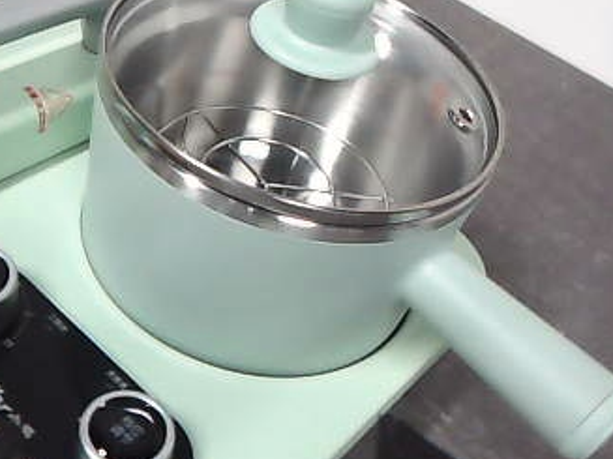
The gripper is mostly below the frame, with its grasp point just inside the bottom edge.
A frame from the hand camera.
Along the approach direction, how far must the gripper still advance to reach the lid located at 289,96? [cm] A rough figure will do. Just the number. 24
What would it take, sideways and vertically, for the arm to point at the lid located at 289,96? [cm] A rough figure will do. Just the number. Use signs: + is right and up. 4, 0
